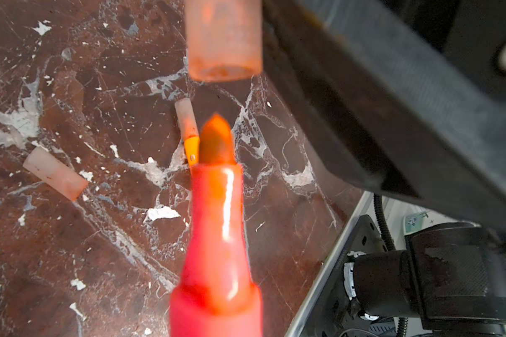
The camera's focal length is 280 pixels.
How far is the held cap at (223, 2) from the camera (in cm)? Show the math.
True span ≈ 1.5 cm
Edges: (184, 5), (261, 1)
Span in pixels = √((261 - 184)² + (5 - 1)²) = 77 px
Depth = focal length × true span / span in pixels = 280 × 1.5 / 77 = 5.5 cm
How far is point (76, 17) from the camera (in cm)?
23.1
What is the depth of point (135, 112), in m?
0.237
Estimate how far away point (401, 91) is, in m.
0.049
